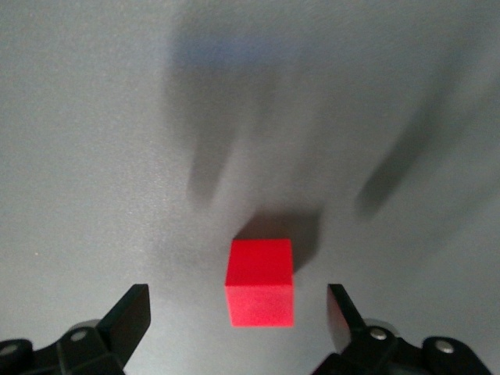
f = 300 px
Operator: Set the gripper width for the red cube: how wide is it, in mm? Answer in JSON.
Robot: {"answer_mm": 33}
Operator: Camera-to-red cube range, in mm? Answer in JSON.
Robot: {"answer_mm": 149}
